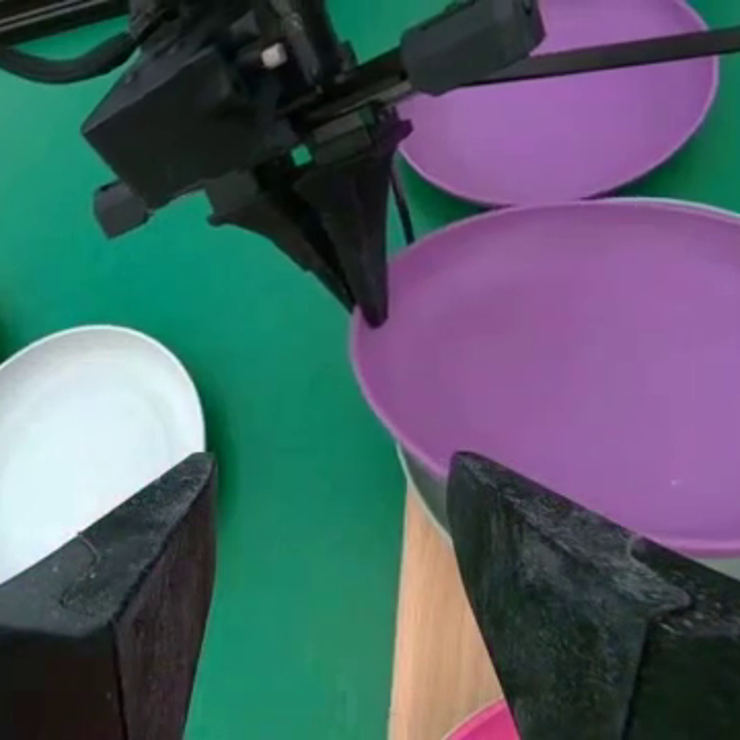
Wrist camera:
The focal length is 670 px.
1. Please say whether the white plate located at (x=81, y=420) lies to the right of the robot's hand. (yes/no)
No
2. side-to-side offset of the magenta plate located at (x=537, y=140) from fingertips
Right by 0.155 metres
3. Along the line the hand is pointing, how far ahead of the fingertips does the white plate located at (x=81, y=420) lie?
0.307 metres
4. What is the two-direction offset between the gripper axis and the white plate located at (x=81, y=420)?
Left by 0.143 metres and down by 0.122 metres
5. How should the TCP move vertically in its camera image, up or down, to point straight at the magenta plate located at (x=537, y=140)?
Up
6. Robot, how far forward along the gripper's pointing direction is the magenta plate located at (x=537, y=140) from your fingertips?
0.361 metres
